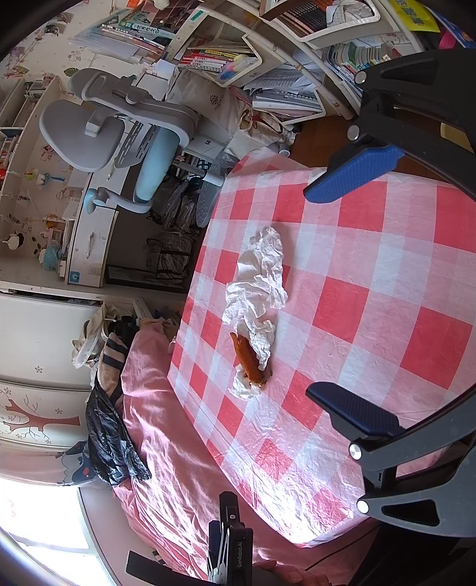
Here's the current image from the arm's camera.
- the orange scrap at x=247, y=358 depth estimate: 29.2 cm
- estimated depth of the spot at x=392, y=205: 17.3 cm
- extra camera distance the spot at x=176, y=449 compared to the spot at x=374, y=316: 19.7 cm
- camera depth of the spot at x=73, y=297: 85.8 cm
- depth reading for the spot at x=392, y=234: 17.4 cm
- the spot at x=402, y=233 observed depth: 16.5 cm
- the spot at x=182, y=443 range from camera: 38.4 cm
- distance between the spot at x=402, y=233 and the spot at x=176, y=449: 53.4 cm
